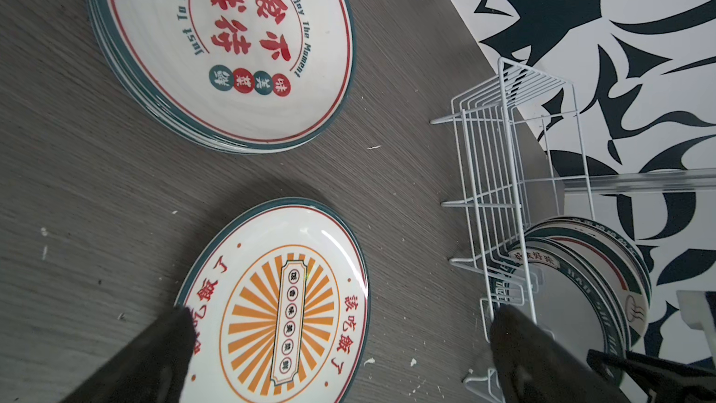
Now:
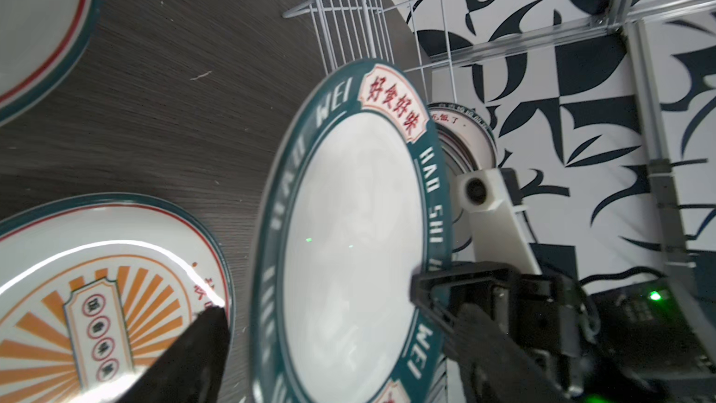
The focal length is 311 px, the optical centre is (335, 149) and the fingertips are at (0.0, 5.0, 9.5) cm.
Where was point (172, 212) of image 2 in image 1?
[346, 231]
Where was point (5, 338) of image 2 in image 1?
[256, 271]
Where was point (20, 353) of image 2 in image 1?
[258, 286]
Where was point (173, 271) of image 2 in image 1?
[336, 278]
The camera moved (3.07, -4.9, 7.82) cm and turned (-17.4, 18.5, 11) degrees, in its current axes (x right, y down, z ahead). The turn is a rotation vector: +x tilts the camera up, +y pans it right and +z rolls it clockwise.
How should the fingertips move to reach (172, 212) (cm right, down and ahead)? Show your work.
Match in image 1: (346, 231)
Lens distortion: small
Without the rotation = (346, 231) rotated by (17.4, -18.5, -11) degrees = (251, 142)
Parallax in x = 251 − 172 = 79 px
Pixels from centre = 251 − 335 = -84 px
Depth = (focal length × move right − pixels from centre × move ahead) / parallax = (311 × 3.07 − (-84) × 7.82) / 79 = (954.77 − (-656.88)) / 79 = 1611.65 / 79 = 20.4 cm
Right of the camera ≈ -10.7 cm
Down from the camera ≈ 3.9 cm
From the fingertips = (right, down, depth) − fingertips = (-10.7, 3.9, 20.4) − (0.0, 5.0, 9.5) = (-10.7, -1.1, 10.9) cm
Is that point where the fingertips would close? no
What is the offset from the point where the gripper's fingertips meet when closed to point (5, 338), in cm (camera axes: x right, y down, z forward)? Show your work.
Match in image 1: (256, 271)
Lens distortion: small
Without the rotation = (256, 271) rotated by (17.4, -18.5, -11) degrees = (166, 203)
Parallax in x = 166 − 5 = 161 px
Pixels from centre = 166 − 335 = -169 px
Depth = (focal length × move right − pixels from centre × move ahead) / parallax = (311 × 3.07 − (-169) × 7.82) / 161 = (954.77 − (-1321.58)) / 161 = 2276.35 / 161 = 14.1 cm
Right of the camera ≈ -15.0 cm
Down from the camera ≈ 8.0 cm
From the fingertips = (right, down, depth) − fingertips = (-15.0, 8.0, 14.1) − (0.0, 5.0, 9.5) = (-15.0, 3.0, 4.6) cm
Is that point where the fingertips would close? no
